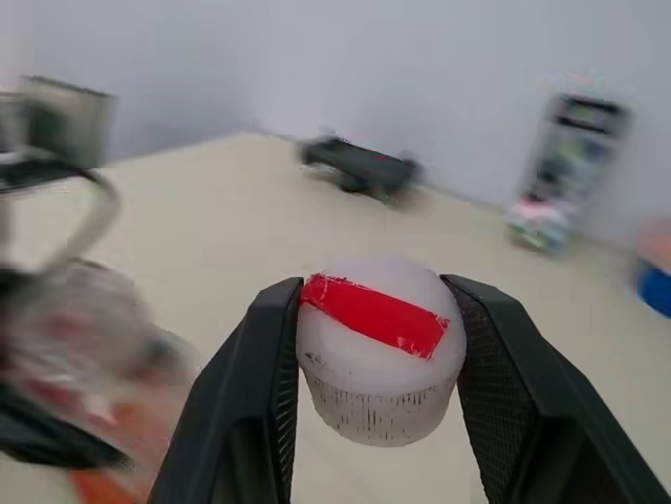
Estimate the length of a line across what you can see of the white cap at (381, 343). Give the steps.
Real size ≈ 3.9 cm
Edge pixels: (381, 256), (381, 446)
Apparent size = 446 − 256 = 190 px
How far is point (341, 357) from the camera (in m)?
0.075
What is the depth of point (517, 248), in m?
0.570
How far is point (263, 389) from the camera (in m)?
0.060
